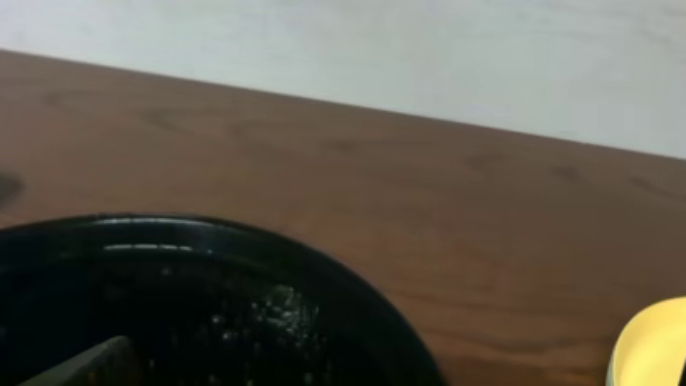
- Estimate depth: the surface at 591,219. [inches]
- 17.8 in
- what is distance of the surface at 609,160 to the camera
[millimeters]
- 550 mm
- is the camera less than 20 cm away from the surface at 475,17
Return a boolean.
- false
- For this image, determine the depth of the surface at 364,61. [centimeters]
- 59.4 cm
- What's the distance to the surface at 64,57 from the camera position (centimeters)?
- 68.7 cm
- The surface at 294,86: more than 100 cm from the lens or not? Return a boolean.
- false
